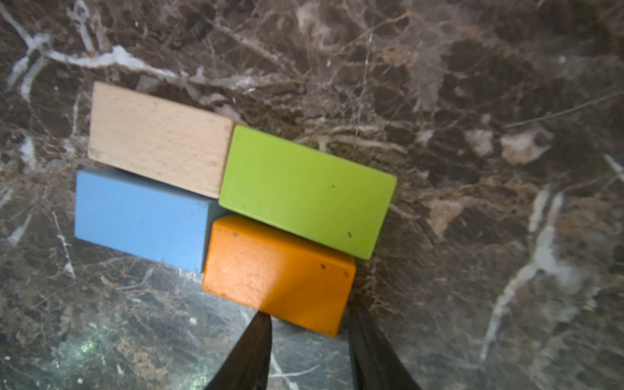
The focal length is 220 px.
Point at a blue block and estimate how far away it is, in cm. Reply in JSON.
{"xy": [141, 216], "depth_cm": 8.9}
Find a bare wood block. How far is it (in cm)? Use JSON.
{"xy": [158, 138], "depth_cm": 8.4}
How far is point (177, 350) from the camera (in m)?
0.113
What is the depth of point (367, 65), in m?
0.084
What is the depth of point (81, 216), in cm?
9.3
